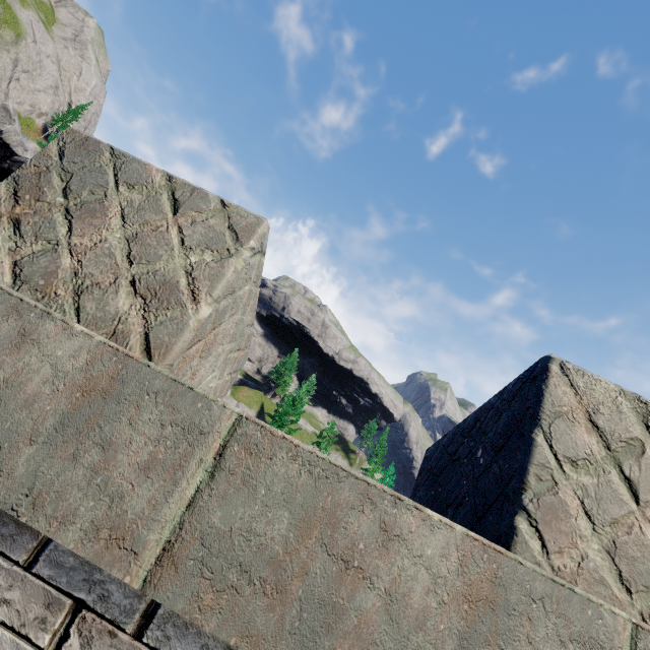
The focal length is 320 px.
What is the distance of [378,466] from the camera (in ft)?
199

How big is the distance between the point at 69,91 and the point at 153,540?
3342 inches

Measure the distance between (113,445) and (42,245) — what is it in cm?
123

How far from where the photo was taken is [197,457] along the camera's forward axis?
1.02 meters

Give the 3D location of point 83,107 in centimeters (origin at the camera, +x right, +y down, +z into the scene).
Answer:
(-3934, -3553, 5300)

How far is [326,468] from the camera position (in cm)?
104

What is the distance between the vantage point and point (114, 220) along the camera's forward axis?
1702mm

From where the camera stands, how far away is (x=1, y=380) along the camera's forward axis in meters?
1.04

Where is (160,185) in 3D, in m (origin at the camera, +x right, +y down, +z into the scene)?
(-0.92, -0.78, 1.81)

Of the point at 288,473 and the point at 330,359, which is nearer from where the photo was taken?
the point at 288,473

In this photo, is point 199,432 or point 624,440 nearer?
point 199,432

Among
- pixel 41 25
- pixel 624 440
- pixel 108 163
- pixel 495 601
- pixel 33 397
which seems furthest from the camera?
pixel 41 25

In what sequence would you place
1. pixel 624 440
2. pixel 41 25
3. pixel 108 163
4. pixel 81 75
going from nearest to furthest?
1. pixel 624 440
2. pixel 108 163
3. pixel 41 25
4. pixel 81 75

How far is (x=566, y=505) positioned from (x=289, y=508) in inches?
49.3

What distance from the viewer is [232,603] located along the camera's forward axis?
0.89 meters

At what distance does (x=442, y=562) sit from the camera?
0.98m

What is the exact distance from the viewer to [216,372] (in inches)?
83.7

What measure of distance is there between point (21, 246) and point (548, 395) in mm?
2690

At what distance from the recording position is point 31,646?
87 cm

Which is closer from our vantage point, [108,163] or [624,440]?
[624,440]

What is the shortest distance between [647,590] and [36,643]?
2153 millimetres

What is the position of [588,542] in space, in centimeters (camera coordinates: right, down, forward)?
(111, 92, 137)

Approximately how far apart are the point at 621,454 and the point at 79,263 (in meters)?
2.74
